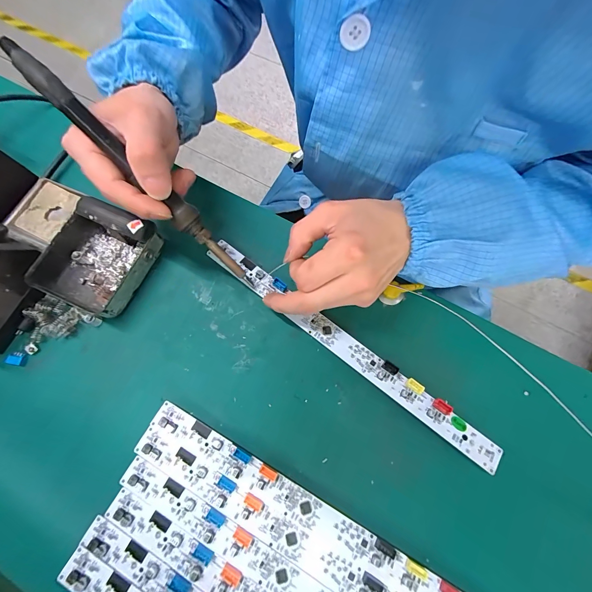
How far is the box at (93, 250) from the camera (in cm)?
26.7
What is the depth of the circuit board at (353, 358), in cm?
25.3
